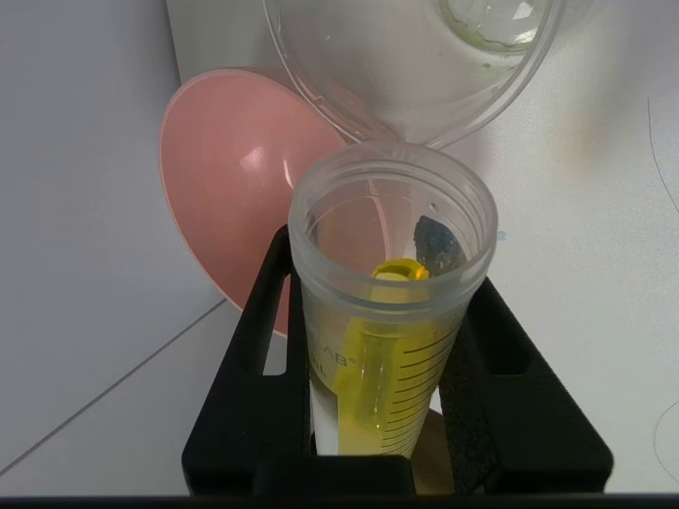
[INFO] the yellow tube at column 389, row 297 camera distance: 8 cm
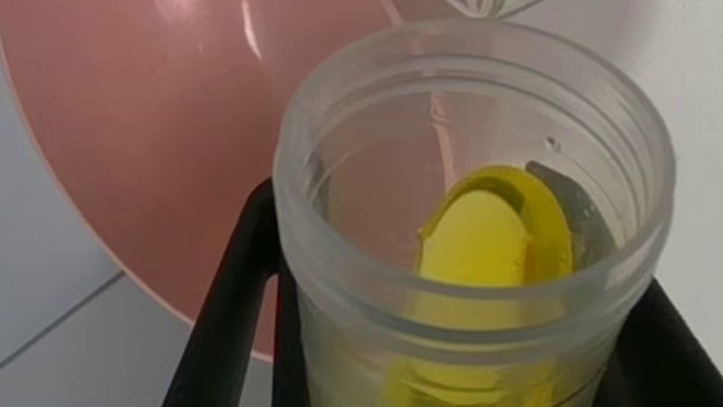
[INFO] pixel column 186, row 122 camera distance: 29 cm
